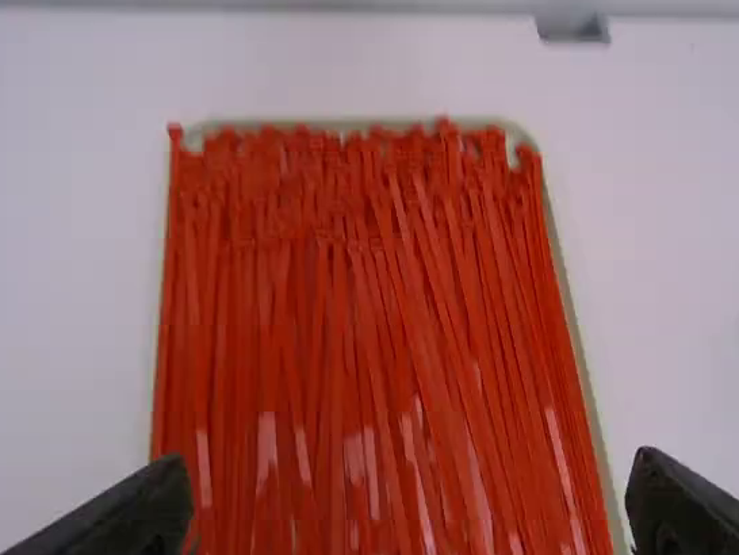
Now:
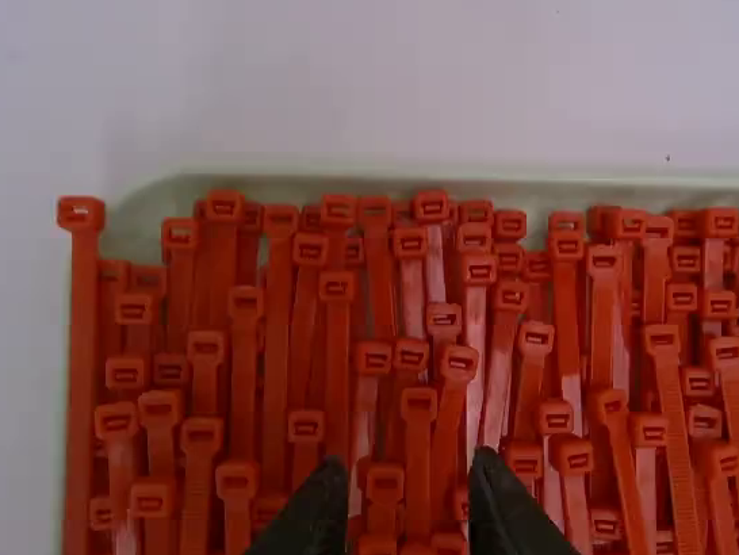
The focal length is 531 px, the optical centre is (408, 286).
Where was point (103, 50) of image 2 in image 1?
[177, 91]
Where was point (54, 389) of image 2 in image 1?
[159, 197]
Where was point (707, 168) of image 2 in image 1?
[415, 120]
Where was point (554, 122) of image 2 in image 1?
[352, 107]
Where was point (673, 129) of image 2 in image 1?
[401, 108]
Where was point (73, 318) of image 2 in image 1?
[170, 166]
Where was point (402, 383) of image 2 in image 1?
[292, 187]
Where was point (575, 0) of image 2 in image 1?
[360, 68]
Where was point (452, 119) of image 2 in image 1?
[311, 108]
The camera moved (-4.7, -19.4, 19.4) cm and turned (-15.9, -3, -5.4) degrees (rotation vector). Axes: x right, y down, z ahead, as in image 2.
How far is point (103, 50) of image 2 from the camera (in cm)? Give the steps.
Same point in image 1: (177, 91)
Lens distortion: small
Without the rotation = (177, 91) rotated by (15.9, 3, 5.4) degrees = (204, -118)
Parallax in y = -118 - 50 = -168 px
Pixels from centre = -118 - 286 = -404 px
Depth = (focal length * move down - pixels from centre * move ahead) / parallax = (531 * (-19.4) - (-404) * 19.4) / (-168) = (-10301.4 - (-7837.6)) / (-168) = -2463.8 / (-168) = 14.7 cm
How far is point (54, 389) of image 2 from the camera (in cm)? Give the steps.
Same point in image 1: (159, 197)
Lens distortion: small
Without the rotation = (159, 197) rotated by (15.9, 3, 5.4) degrees = (187, 14)
Parallax in y = 14 - 389 = -375 px
Pixels from centre = 14 - 286 = -272 px
Depth = (focal length * move down - pixels from centre * move ahead) / parallax = (531 * (-19.4) - (-272) * 19.4) / (-375) = (-10301.4 - (-5276.8)) / (-375) = -5024.6 / (-375) = 13.4 cm
